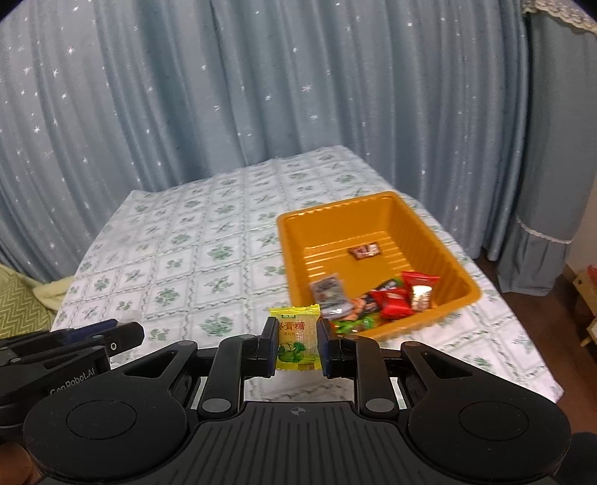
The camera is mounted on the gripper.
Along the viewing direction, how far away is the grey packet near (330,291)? 36.6 cm.
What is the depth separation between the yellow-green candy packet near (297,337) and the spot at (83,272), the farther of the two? 43.7 cm.
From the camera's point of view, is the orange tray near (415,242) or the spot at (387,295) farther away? The orange tray near (415,242).
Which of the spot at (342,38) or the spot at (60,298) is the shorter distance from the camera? The spot at (342,38).
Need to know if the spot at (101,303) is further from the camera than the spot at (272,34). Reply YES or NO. NO.
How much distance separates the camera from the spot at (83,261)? 61.7 cm.
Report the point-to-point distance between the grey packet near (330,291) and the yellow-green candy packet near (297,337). 23.2 cm.
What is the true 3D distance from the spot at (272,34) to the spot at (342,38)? 23.8 cm.
